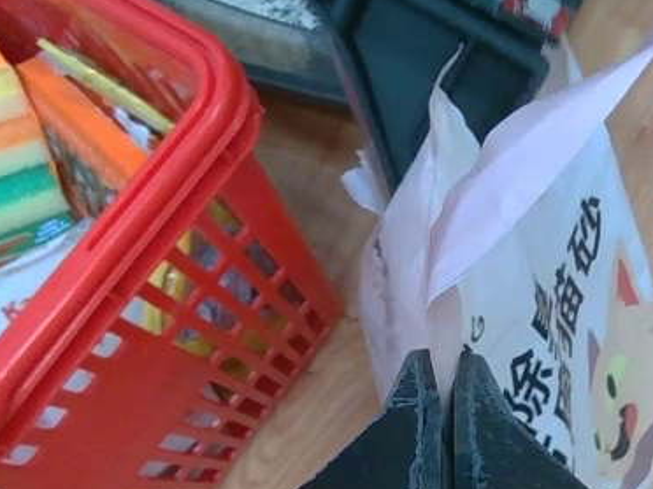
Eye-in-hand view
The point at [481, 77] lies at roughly 22.9 cm from the camera.
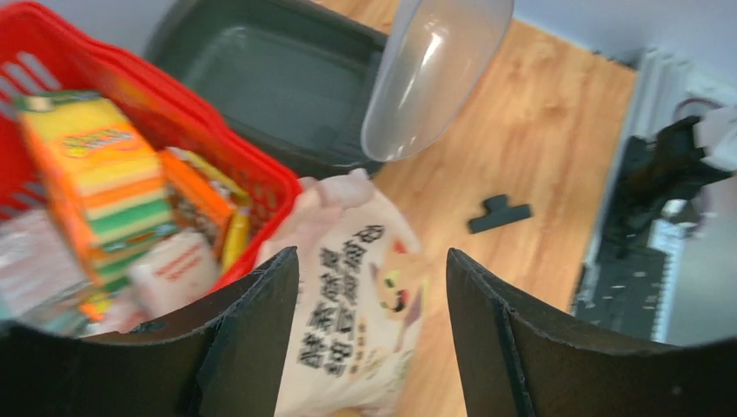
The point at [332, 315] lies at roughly 30.8 cm from the camera.
